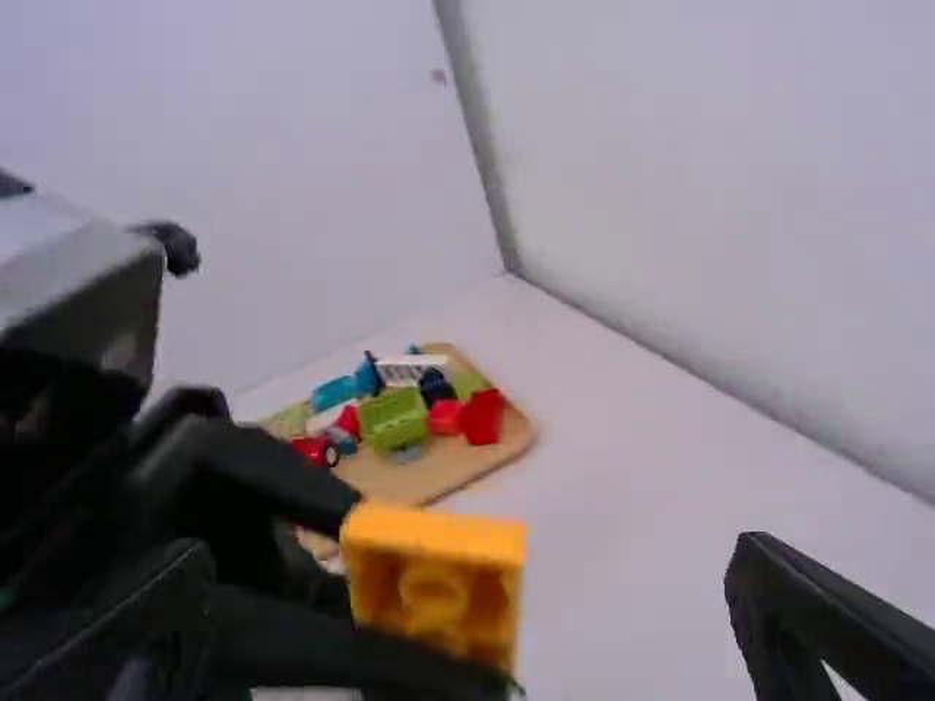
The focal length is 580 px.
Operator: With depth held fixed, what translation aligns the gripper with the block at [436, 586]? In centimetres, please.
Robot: left 0.7; down 1.2
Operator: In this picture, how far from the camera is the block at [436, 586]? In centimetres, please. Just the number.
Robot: 10.6
